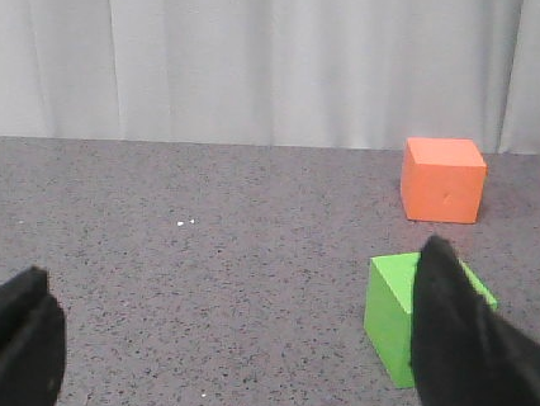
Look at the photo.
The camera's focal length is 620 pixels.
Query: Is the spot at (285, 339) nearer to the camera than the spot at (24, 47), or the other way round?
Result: The spot at (285, 339).
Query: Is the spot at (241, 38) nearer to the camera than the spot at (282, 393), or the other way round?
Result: The spot at (282, 393).
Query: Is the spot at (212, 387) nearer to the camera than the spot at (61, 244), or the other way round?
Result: The spot at (212, 387).
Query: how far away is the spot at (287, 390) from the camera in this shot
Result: 409 mm.
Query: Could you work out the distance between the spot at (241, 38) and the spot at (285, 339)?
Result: 366 mm.
